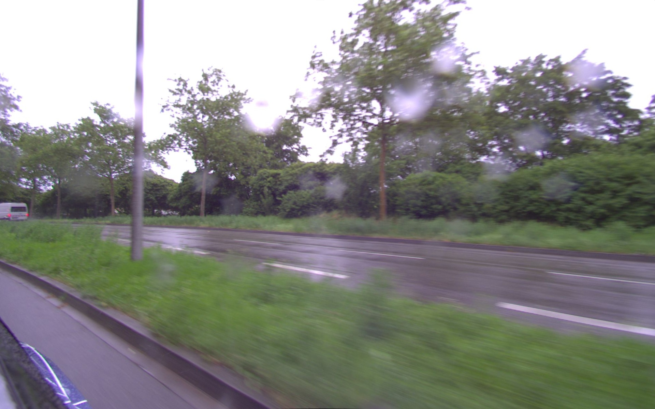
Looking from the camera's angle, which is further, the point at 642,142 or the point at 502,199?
the point at 642,142

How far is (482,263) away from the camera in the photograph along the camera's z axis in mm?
11978

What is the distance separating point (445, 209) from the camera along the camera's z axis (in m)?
21.4

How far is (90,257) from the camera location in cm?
796

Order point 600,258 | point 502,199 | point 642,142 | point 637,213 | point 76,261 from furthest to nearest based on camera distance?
point 642,142 > point 502,199 > point 637,213 > point 600,258 > point 76,261

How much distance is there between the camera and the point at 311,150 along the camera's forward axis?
42.0 meters

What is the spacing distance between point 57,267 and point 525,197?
1975 centimetres

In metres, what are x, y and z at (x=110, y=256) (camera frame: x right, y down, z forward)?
(-5.21, 1.27, 8.35)

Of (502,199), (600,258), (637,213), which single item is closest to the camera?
(600,258)

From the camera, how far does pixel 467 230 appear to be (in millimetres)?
12896

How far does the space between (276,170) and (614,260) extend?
30086mm

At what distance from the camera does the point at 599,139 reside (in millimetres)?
21901

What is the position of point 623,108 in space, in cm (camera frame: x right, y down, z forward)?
(1986, -606, 2245)

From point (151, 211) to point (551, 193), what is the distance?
47.9m

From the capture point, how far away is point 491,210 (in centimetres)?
1855

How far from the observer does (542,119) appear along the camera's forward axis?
899 inches

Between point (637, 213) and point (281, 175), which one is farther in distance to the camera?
point (281, 175)

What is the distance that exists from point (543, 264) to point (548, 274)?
0.49 meters

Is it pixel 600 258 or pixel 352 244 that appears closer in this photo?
pixel 600 258

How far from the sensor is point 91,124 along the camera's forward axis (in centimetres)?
3420

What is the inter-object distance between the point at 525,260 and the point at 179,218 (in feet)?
146

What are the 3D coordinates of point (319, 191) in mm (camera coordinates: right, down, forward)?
(-258, -1007, 29178)

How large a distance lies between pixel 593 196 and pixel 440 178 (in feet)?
25.6
